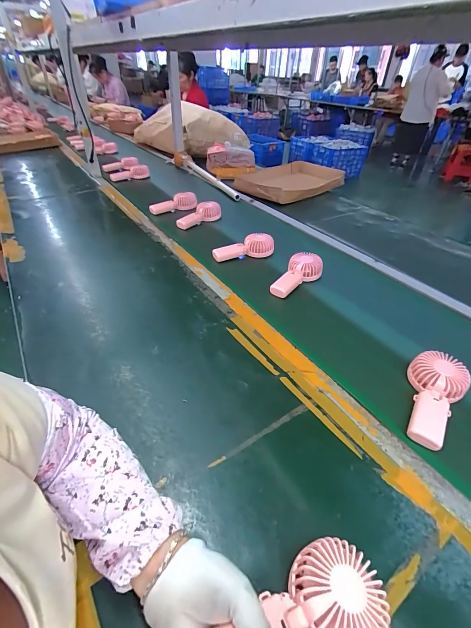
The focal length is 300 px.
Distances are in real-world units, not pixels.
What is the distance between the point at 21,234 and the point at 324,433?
101.0cm

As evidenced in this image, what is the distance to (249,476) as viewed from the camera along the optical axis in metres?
0.399

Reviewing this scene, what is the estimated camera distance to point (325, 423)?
46.2 cm

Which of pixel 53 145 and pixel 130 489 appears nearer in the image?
pixel 130 489

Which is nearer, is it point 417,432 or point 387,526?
point 387,526

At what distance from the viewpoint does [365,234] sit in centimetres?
103.8

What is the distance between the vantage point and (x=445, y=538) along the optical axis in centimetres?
35.0

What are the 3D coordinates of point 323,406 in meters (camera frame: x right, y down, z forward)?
(0.143, 0.150, 0.482)

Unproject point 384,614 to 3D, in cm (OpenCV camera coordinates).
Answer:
(13.3, 27.0, 26.8)

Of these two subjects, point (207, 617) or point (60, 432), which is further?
point (60, 432)

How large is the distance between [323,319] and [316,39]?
0.731m

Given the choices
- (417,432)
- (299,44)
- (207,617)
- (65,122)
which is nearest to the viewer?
(207,617)

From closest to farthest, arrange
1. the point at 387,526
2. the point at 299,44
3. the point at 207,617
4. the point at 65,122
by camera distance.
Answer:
the point at 207,617 < the point at 387,526 < the point at 299,44 < the point at 65,122

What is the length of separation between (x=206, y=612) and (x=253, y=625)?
0.131ft

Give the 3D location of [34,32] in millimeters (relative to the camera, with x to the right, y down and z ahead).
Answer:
(-921, -1290, 1366)

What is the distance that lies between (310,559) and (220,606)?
0.326 feet

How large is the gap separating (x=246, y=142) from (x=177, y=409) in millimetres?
1702

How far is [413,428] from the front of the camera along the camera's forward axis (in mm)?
443

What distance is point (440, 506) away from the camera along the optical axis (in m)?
0.376

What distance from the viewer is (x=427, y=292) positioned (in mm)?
724

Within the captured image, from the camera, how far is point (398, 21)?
1.860ft

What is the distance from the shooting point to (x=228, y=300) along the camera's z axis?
69.1 cm

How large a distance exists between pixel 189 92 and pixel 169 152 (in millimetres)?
685
